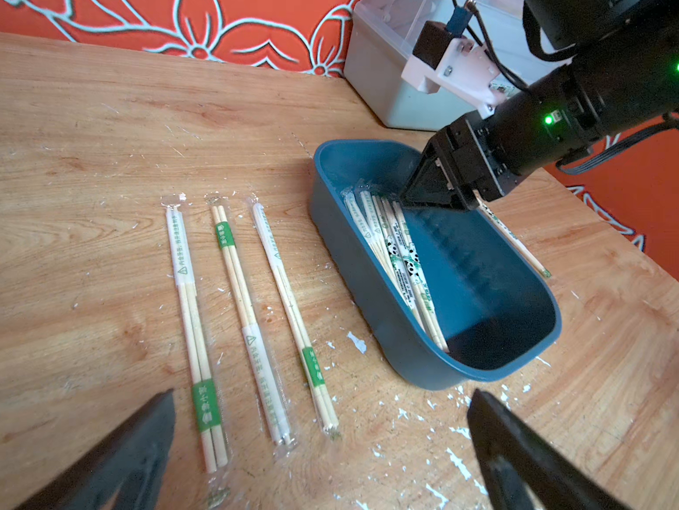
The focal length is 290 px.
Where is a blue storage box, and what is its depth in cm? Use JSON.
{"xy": [494, 298], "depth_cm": 30.2}
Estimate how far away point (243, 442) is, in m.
0.18
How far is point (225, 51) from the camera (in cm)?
50.3
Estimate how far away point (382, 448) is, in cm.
20.5
